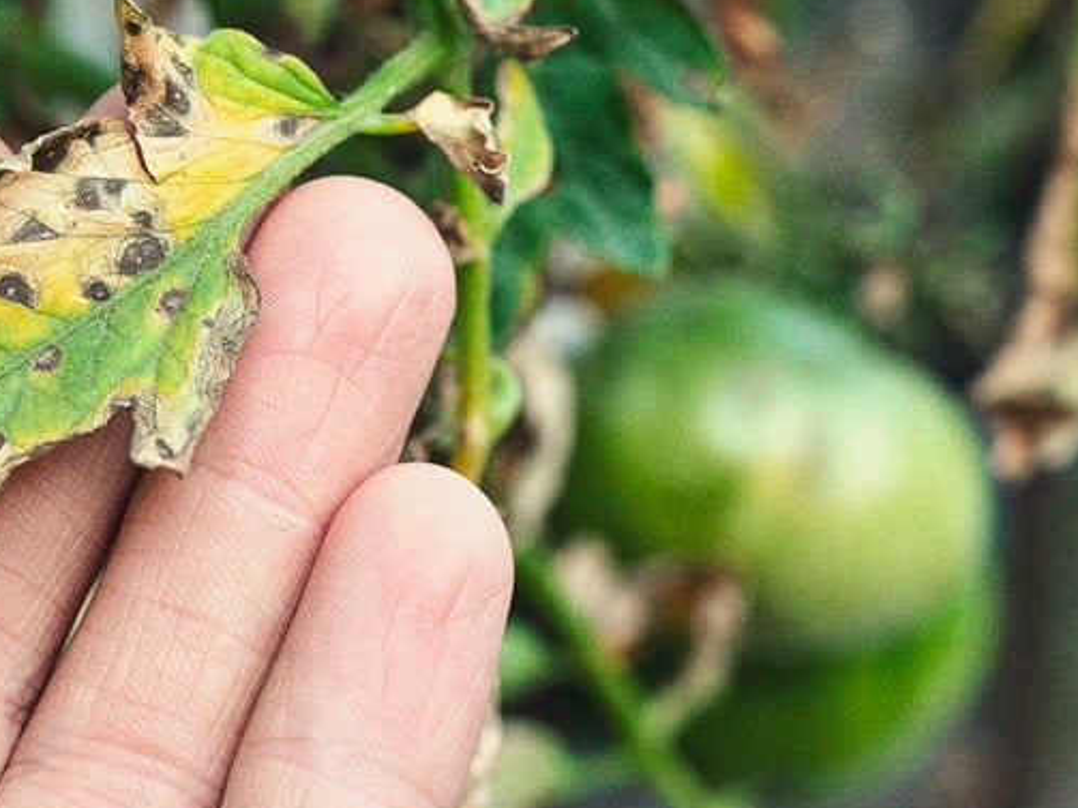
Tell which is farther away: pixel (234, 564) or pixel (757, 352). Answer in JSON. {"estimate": "pixel (757, 352)"}
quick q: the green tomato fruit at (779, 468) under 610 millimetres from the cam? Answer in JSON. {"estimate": true}
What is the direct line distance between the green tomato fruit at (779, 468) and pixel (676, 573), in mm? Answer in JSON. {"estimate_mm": 21}
